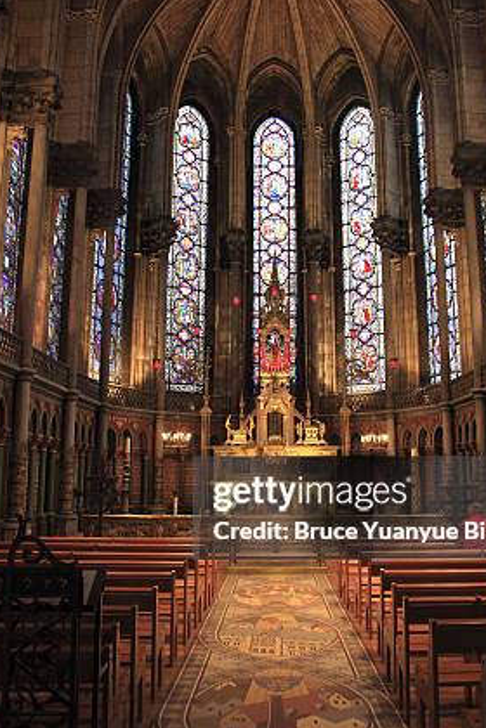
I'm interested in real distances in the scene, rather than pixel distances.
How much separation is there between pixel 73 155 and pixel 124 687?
19.4m

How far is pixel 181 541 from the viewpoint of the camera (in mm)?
16823

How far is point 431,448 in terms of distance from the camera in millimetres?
29033

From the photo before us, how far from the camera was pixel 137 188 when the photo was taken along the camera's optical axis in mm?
33939

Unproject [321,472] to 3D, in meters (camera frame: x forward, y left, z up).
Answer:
(28.25, -2.97, -4.06)

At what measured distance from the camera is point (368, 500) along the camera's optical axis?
17378 millimetres

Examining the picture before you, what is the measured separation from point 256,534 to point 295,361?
15804 mm

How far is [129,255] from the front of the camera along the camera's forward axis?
3321 cm

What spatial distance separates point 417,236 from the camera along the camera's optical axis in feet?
108

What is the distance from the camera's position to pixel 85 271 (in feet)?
88.4

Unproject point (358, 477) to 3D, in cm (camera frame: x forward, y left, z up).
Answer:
(2637, -405, -398)

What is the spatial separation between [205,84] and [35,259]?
20249mm

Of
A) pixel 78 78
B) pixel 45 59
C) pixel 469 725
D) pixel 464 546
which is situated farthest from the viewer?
pixel 78 78

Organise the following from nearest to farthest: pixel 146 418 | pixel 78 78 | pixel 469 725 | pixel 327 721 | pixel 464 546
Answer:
1. pixel 469 725
2. pixel 327 721
3. pixel 464 546
4. pixel 78 78
5. pixel 146 418

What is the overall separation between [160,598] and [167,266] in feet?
82.4

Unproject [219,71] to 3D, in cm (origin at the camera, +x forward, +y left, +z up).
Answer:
(3672, 117, 1452)

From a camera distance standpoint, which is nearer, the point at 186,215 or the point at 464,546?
the point at 464,546

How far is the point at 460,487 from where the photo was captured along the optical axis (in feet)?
72.6

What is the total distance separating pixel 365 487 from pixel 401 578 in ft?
27.1

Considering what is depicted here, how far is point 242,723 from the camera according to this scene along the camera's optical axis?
7.06m

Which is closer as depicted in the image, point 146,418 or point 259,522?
point 259,522

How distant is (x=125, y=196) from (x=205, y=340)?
750cm

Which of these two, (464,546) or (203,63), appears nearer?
(464,546)
